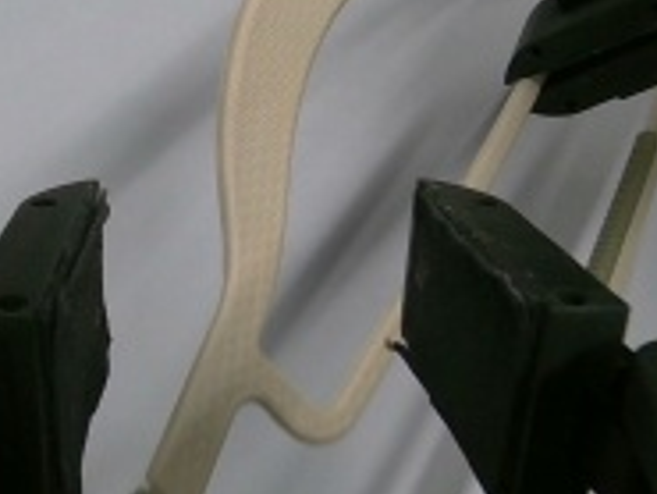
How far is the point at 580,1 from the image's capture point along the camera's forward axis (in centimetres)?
20.0

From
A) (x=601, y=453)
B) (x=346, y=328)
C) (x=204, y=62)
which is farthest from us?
(x=204, y=62)

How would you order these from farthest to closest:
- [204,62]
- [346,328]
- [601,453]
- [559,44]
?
[204,62], [346,328], [559,44], [601,453]

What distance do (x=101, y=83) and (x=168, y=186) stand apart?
42mm

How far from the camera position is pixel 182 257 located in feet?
0.701

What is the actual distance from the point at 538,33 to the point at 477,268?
12.9 cm

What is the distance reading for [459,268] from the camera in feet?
0.312

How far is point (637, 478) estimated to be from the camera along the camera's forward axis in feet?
0.250

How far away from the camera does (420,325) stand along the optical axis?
0.351 feet

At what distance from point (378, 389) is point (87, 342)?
5.21 inches

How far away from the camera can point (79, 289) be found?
86mm

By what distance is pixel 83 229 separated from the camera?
93 millimetres

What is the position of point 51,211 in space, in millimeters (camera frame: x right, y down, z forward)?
(-36, -5, 95)

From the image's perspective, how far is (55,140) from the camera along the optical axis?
8.63 inches

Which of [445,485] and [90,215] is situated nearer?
[90,215]

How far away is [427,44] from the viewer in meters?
0.281

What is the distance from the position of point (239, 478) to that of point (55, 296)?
124 mm

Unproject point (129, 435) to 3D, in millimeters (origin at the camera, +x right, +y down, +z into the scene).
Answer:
(-49, 47, 186)

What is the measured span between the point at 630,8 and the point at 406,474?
0.124 meters

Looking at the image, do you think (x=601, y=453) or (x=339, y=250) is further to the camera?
(x=339, y=250)

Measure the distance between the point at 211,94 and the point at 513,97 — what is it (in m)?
0.092

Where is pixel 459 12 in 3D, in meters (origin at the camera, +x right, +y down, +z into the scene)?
(0.047, -0.086, 0.293)

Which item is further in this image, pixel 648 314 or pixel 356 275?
pixel 648 314
